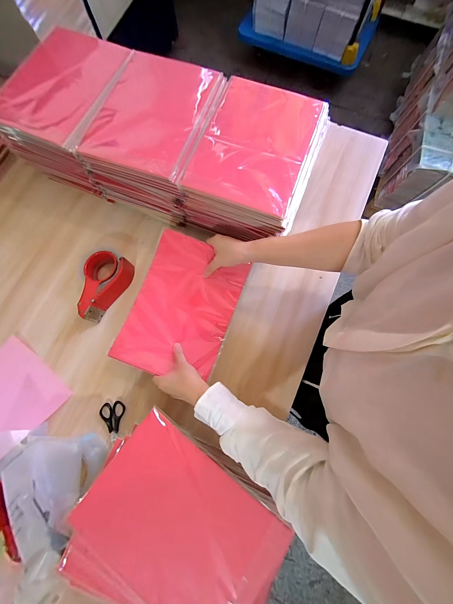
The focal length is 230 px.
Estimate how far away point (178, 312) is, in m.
0.467
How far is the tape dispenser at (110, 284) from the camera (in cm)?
54.0
